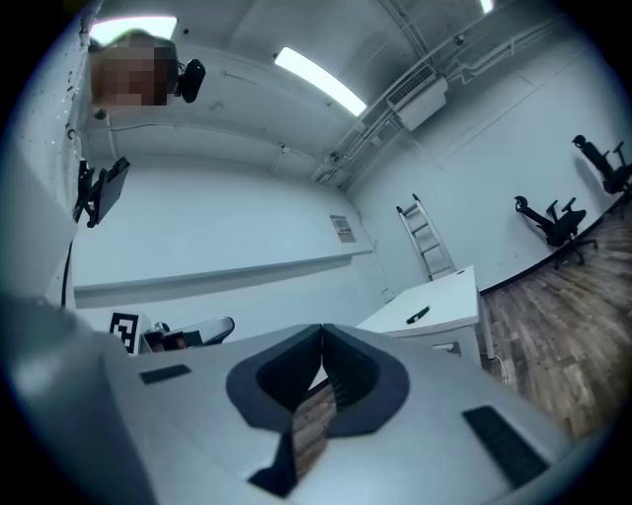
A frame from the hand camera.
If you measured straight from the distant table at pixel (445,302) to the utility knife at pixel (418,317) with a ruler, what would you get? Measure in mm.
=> 152 mm.
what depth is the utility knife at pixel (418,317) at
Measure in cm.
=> 50.2 cm.
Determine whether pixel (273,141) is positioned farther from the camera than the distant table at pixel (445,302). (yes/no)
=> Yes.
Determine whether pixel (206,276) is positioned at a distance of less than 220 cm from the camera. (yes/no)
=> Yes.
